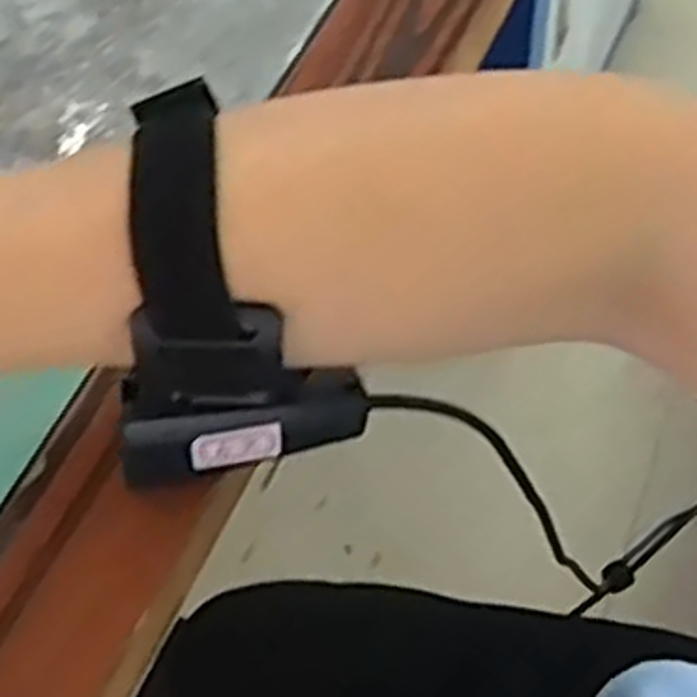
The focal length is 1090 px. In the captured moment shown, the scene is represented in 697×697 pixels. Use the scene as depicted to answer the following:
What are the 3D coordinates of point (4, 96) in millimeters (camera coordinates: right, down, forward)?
(-124, -93, 407)

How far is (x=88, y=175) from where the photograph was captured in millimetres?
269

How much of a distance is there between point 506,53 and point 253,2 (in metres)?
0.381

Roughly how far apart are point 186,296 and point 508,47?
56.4 cm

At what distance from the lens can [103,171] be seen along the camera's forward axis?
269mm

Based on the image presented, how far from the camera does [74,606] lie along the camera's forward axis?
32.1 cm

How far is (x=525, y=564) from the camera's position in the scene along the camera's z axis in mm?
1107

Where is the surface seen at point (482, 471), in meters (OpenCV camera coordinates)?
(0.134, 0.120, 1.073)

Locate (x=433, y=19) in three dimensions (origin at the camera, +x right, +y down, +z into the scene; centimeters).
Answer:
(3.3, -12.8, 41.4)

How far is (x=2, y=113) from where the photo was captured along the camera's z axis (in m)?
0.404

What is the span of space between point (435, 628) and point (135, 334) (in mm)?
435

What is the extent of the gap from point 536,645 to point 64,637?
0.368 meters

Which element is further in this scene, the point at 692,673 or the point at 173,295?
the point at 692,673

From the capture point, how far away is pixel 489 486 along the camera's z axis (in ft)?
3.545

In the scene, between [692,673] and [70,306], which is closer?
[70,306]

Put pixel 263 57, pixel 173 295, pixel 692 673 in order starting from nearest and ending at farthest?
pixel 173 295 < pixel 263 57 < pixel 692 673

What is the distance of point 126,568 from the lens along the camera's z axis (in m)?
0.324

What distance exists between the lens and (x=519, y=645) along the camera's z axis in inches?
24.77

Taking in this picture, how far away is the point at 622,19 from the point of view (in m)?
1.247

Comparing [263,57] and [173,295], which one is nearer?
[173,295]

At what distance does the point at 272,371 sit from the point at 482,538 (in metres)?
0.862

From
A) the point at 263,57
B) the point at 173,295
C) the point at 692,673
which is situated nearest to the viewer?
the point at 173,295

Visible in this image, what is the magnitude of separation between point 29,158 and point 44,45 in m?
0.050
